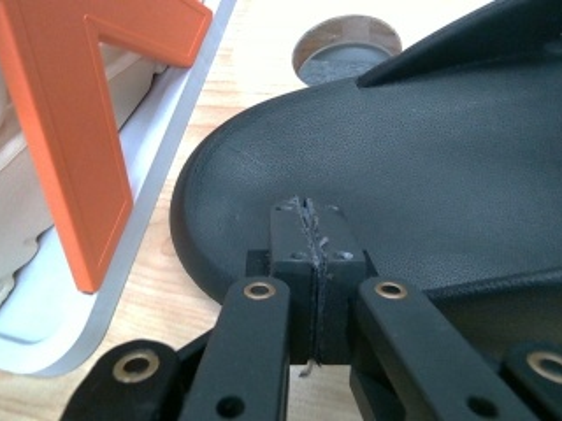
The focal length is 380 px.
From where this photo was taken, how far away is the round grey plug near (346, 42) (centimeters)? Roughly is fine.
20 centimeters
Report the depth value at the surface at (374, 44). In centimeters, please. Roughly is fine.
19 centimeters
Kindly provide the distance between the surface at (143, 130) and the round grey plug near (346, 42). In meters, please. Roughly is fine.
0.11 meters
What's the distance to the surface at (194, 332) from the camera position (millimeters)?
133 millimeters
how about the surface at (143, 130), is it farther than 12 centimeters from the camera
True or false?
true
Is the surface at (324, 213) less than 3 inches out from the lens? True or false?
false
